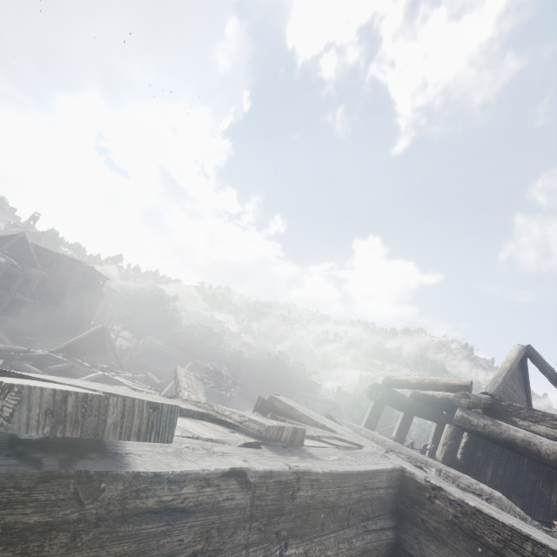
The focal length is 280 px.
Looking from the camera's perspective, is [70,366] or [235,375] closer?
[70,366]

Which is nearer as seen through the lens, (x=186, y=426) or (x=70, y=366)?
(x=186, y=426)

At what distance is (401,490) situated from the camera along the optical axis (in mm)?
2789

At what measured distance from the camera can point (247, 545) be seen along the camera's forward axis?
58.4 inches

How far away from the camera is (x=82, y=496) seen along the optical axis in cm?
99

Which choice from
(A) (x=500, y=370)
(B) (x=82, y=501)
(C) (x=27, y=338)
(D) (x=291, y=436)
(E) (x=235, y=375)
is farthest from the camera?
(E) (x=235, y=375)

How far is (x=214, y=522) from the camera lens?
1344 mm

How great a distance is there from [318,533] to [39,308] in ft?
133

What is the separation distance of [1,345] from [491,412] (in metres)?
27.1

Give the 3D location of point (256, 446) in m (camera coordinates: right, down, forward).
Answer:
(-0.15, 1.12, 1.85)

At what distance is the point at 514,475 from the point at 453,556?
7998mm

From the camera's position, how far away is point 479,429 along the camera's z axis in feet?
22.7

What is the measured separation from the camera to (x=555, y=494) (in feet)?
23.1

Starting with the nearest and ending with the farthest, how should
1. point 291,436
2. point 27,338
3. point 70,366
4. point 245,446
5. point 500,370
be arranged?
point 245,446, point 291,436, point 500,370, point 70,366, point 27,338

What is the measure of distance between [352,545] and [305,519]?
68cm

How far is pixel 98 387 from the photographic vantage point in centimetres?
232

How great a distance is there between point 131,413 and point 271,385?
43.8 m

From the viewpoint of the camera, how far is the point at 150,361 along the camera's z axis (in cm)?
3809

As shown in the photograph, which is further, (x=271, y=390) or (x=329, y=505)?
(x=271, y=390)

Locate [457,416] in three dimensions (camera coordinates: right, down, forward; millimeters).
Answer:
(4726, 3645, 7359)

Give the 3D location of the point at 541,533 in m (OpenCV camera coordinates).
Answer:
(2.13, 2.07, 2.26)

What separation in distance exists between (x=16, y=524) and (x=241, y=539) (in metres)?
1.04

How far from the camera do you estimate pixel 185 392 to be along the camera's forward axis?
4031 millimetres
